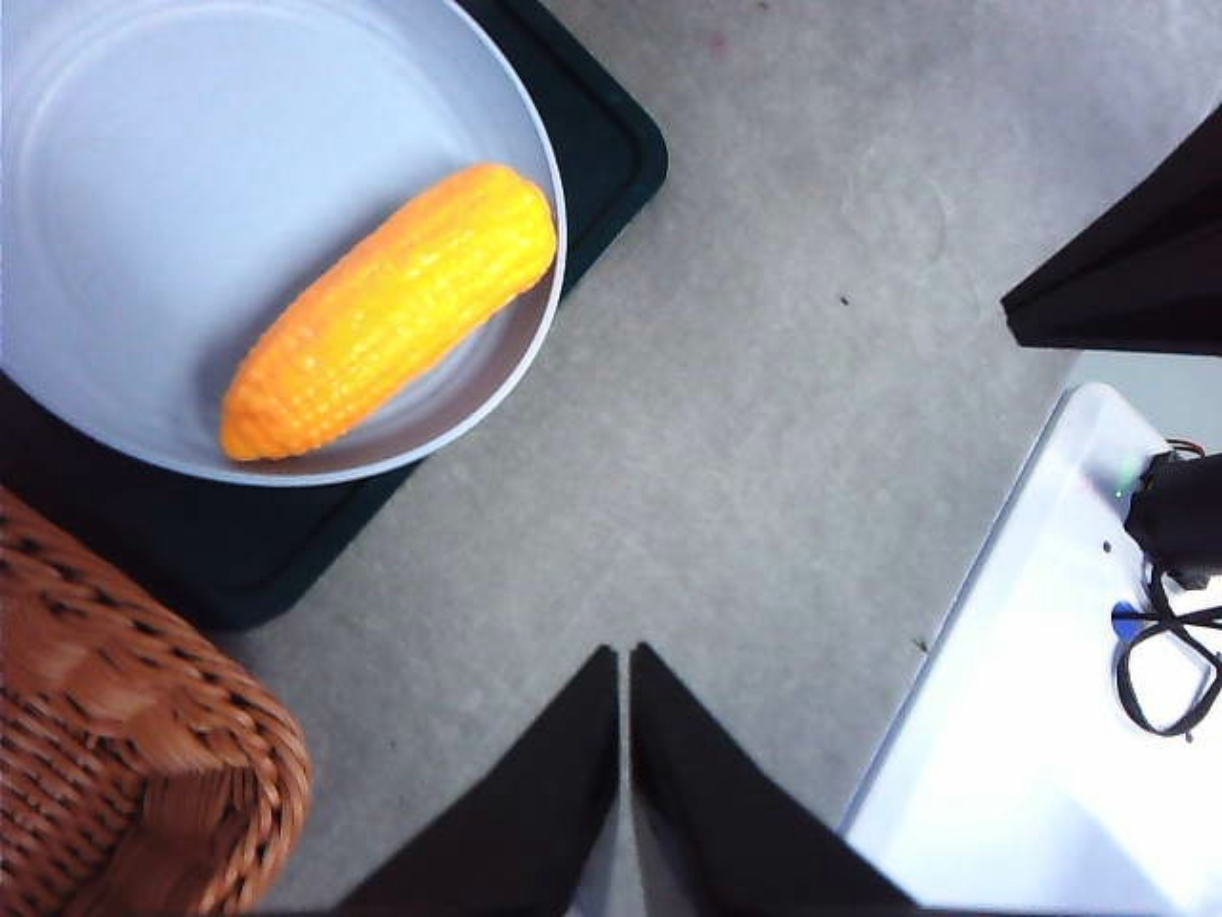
> What translation vector, in m, points from the camera to the corn? Axes: x right, y forward, z up.
(-0.054, 0.300, 0.075)
